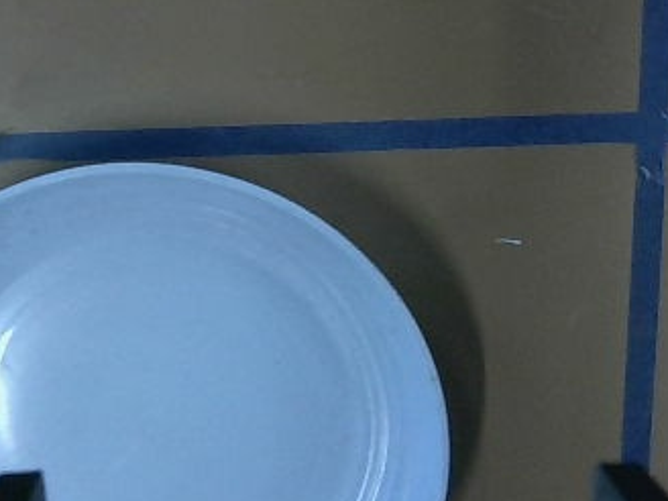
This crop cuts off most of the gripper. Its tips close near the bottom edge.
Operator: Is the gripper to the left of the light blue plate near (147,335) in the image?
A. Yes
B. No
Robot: B
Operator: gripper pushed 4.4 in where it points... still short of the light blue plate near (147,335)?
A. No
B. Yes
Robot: B
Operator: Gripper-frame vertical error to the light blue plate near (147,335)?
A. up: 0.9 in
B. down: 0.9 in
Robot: B
